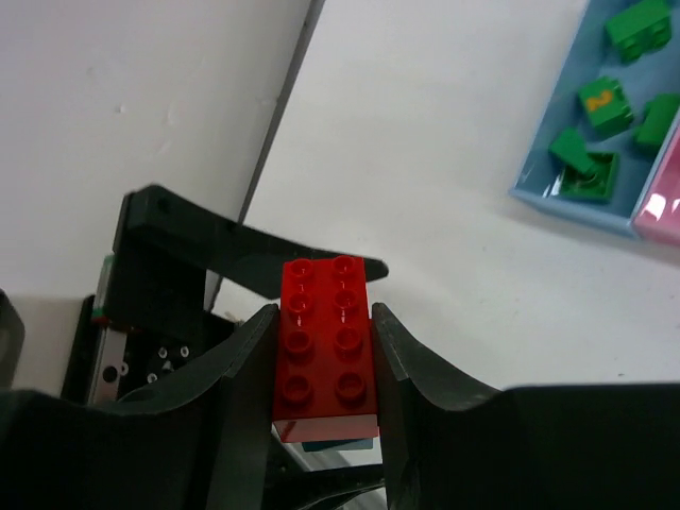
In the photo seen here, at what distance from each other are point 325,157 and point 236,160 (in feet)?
0.666

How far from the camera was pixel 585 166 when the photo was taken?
0.912ft

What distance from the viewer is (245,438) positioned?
0.089 m

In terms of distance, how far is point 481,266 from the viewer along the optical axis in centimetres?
36.2

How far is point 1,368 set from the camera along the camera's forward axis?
0.141m

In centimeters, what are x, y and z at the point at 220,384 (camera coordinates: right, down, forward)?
(-2.3, 2.4, 7.9)

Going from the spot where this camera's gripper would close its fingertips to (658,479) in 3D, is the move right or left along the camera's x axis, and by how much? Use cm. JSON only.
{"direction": "right", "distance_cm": 2.8}

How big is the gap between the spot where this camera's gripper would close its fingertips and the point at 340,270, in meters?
0.019

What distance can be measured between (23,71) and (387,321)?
49.9 cm

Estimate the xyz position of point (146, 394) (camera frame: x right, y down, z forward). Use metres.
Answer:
(-0.035, 0.024, 0.074)

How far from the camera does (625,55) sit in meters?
0.291

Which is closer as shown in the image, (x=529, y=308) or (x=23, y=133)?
(x=529, y=308)

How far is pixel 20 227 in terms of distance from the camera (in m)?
0.475

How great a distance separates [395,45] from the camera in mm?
447

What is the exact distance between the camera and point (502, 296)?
1.143 feet

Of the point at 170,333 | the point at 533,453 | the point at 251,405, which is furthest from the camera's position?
the point at 170,333

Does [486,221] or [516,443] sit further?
[486,221]

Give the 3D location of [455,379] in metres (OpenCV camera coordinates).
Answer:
(0.022, 0.023, 0.080)

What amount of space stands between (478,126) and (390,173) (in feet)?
0.321

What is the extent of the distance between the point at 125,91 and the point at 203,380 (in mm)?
523

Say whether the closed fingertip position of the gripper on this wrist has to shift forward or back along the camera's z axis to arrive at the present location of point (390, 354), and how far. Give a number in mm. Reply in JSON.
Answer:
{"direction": "back", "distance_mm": 53}

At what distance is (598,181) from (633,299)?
0.086 metres

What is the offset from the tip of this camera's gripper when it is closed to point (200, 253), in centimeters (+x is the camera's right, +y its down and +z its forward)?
(-5.9, -2.1, 4.1)

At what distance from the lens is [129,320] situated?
0.541 feet

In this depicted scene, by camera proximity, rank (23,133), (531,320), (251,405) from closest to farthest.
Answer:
(251,405), (531,320), (23,133)

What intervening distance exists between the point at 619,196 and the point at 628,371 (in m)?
0.122

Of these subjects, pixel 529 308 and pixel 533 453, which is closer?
pixel 533 453
